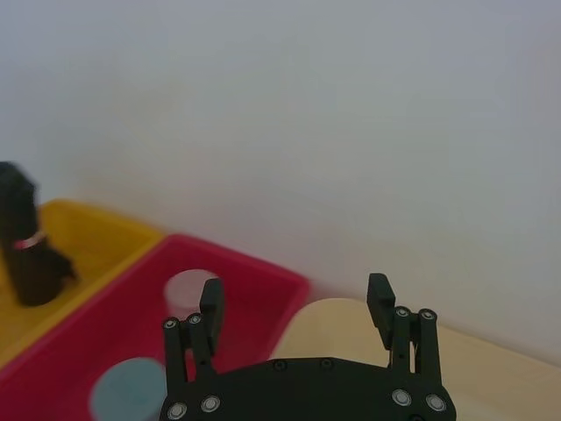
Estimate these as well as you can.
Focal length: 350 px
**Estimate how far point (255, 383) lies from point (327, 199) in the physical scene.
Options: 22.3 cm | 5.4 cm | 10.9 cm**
22.3 cm

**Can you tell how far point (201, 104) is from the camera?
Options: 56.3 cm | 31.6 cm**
31.6 cm

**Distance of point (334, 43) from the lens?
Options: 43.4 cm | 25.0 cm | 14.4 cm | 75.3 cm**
25.0 cm

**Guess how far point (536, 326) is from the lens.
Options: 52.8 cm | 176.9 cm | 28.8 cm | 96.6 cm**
28.8 cm

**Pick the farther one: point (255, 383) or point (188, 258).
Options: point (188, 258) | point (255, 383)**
point (188, 258)

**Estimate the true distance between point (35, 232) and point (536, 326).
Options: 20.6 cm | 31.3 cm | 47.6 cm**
47.6 cm

